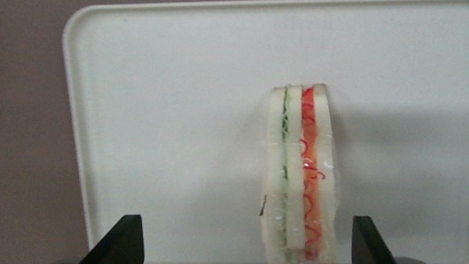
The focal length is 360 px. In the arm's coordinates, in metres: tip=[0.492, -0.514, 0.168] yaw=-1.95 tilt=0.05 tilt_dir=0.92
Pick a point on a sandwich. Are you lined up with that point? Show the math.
Sandwich: pixel (298, 180)
Going straight down, the gripper lands at: (267, 152)
Error right in the image: about 0.023 m
Error up in the image: about -0.015 m
Image right, in the arm's axes = (cos(yaw), sin(yaw)) = (cos(-1.95), sin(-1.95)) = (-0.370, -0.929)
Image up, in the arm's axes = (-sin(yaw), cos(yaw)) = (0.929, -0.370)
Move = error right * image right + error up * image up = 0.023 * (-0.370, -0.929) + (-0.015) * (0.929, -0.370) = (-0.022, -0.016) m
New position = tip + move = (0.492, -0.514) + (-0.022, -0.016) = (0.470, -0.530) m
Length of the move = sqrt((-0.022)^2 + (-0.016)^2) = 0.027 m
Lined up (within 0.02 m)? 0.027 >= 0.02, so no
